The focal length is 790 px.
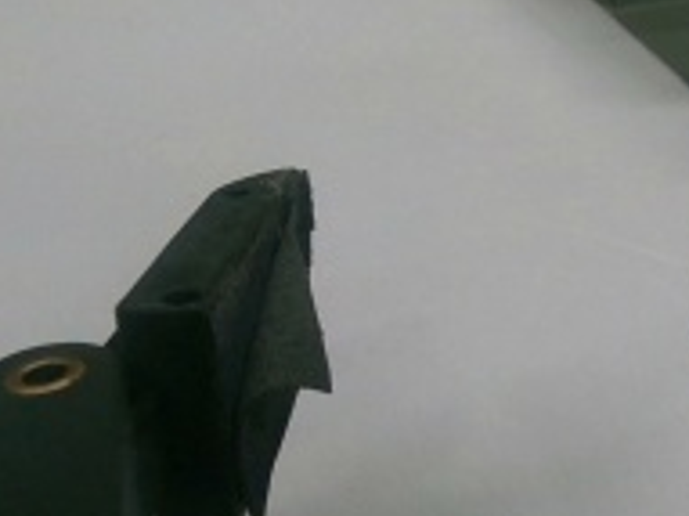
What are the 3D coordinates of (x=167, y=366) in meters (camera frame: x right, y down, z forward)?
(-0.017, 0.011, 0.080)

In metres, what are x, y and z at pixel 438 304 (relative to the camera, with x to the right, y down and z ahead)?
(0.022, 0.011, 0.175)

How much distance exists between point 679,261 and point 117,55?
0.17m

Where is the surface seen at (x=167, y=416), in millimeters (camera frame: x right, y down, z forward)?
(-17, 16, 82)

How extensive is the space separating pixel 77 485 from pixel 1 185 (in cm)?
15.6

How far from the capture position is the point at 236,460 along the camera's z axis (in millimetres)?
84

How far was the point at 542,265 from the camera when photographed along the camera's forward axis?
0.18m

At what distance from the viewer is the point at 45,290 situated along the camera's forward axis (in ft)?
0.59

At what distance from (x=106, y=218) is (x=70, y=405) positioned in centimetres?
12.8

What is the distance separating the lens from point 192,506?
0.280ft

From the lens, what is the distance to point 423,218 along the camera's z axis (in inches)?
7.70

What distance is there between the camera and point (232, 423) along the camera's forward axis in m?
0.08

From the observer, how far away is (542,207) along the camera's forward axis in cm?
19.8

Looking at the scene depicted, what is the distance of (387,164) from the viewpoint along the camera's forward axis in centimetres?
21.1

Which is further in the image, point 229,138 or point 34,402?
point 229,138

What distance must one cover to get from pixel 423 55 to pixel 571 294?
10.5 cm

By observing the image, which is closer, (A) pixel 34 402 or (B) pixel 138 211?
(A) pixel 34 402

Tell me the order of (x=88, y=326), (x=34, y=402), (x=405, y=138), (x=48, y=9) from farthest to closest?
(x=48, y=9)
(x=405, y=138)
(x=88, y=326)
(x=34, y=402)

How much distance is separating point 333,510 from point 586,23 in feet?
0.64

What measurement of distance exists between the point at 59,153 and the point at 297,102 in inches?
2.49

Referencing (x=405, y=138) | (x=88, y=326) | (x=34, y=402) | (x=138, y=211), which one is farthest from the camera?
(x=405, y=138)

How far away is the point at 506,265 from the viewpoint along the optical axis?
184 millimetres

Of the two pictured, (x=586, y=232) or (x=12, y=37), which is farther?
(x=12, y=37)
